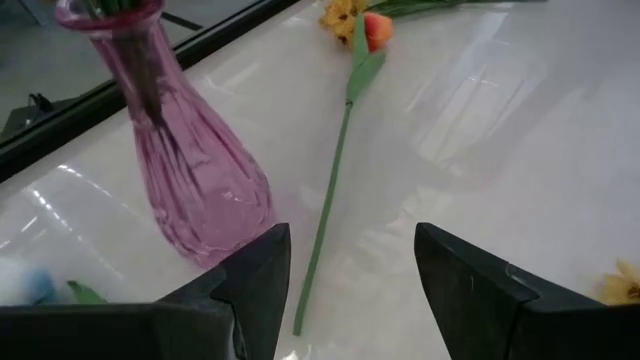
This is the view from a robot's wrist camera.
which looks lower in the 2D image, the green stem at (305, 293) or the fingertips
the green stem at (305, 293)
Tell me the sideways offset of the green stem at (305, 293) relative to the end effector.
left: 2.1 cm
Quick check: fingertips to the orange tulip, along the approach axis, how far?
~26.3 cm
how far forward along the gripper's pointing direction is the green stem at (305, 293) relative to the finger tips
~5.9 cm
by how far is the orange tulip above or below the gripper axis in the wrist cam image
up: 9.5 cm
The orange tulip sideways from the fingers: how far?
right: 4.5 cm
